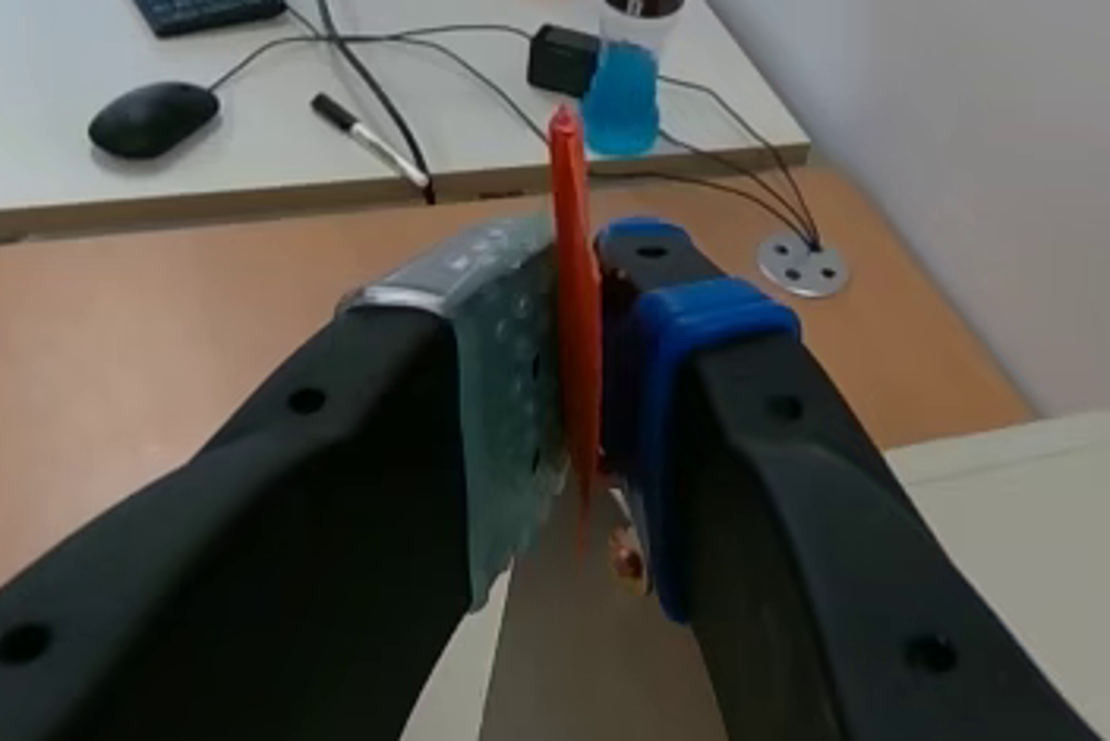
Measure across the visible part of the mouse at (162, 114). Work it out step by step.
Physical size ≈ 9.2 cm
Edges: (98, 147), (208, 92)
Apparent size = √((208 − 98)² + (147 − 92)²) = 123 px
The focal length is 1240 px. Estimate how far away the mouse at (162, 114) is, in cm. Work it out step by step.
Distance from the camera = focal length × physical size / apparent size = 1240 × 9.2 / 123 = 92.7 cm
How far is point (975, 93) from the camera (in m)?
0.91
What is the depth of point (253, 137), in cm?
94.9
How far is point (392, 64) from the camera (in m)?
1.06
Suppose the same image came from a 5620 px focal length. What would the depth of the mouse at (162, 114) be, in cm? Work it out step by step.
Distance from the camera = focal length × physical size / apparent size = 5620 × 9.2 / 123 = 420.4 cm
